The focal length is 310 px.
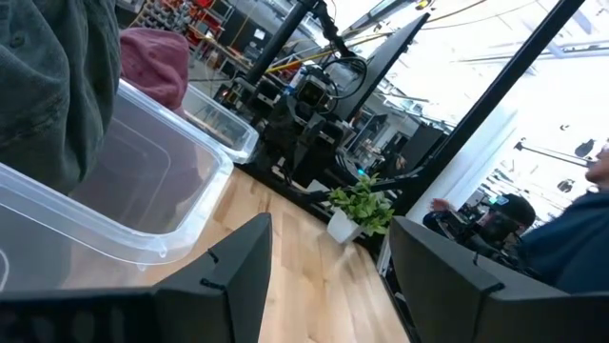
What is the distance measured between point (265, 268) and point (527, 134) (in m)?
4.049

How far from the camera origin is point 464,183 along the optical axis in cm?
326.3

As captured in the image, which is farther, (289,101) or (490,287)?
(289,101)

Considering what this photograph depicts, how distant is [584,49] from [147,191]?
4.174 meters

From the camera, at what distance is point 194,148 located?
0.321 meters

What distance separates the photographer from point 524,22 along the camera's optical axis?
3.500m

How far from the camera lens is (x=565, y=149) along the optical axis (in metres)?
3.162

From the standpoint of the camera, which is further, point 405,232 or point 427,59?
point 427,59

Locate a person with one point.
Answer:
(571, 229)

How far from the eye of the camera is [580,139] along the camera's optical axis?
10.121 feet

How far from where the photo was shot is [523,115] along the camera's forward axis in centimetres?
330.8

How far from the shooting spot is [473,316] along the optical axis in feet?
0.206

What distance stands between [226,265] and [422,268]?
5.1 cm

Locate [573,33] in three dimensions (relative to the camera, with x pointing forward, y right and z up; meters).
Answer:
(3.076, 2.684, 1.418)

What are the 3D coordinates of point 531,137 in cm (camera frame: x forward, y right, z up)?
(330.6, 243.1, 39.9)

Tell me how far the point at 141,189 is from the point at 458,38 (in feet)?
14.596

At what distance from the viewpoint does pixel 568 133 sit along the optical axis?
314.1 centimetres

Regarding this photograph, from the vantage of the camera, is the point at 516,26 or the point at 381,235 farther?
the point at 516,26
